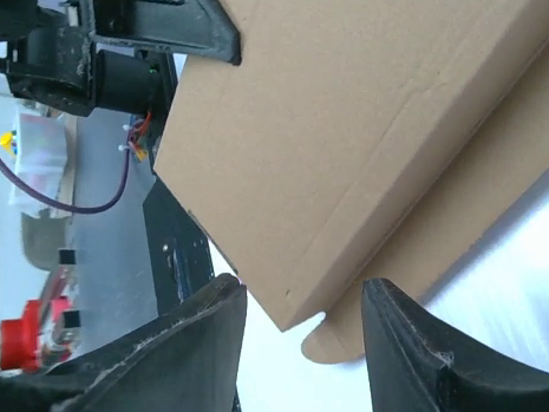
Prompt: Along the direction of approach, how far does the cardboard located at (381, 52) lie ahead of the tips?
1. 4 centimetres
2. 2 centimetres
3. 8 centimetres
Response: 3.

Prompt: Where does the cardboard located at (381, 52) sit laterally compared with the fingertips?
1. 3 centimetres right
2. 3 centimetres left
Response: 1.

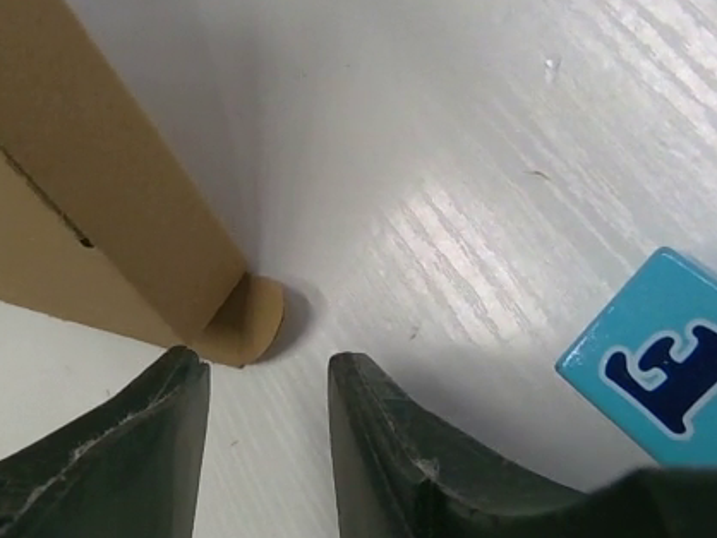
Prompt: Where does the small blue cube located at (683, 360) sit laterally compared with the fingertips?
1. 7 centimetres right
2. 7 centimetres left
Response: 1.

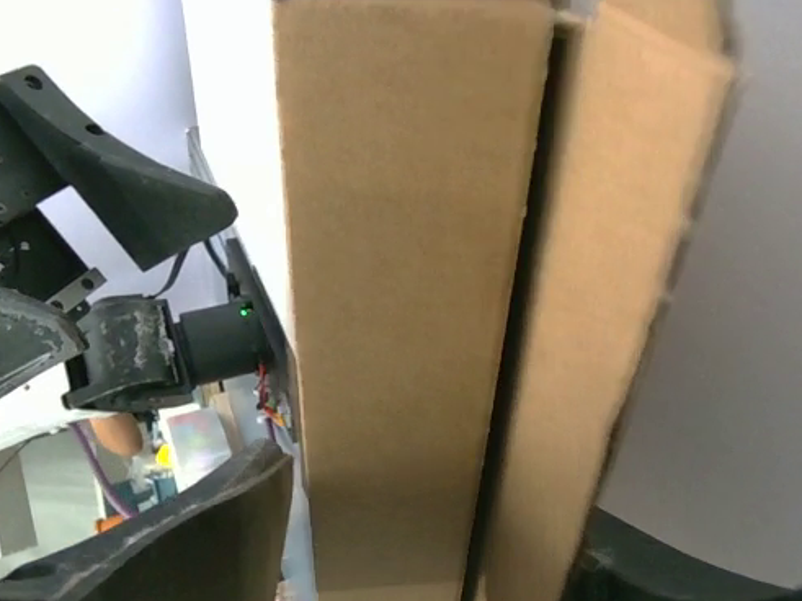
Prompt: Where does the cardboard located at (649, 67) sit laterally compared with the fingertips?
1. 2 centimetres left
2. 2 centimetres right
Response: 2.

